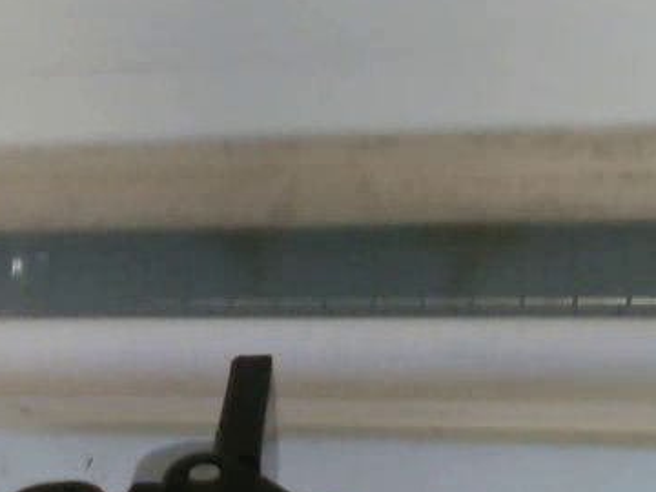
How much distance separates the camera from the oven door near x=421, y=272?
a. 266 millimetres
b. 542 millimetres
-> b. 542 millimetres
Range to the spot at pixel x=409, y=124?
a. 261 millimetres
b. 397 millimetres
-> a. 261 millimetres
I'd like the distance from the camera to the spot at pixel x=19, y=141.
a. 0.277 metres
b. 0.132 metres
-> a. 0.277 metres
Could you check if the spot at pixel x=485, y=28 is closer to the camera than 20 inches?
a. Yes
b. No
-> a. Yes
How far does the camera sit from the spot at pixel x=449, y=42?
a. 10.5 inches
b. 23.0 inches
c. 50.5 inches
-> a. 10.5 inches
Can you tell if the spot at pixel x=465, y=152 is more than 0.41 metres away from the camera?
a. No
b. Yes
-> a. No
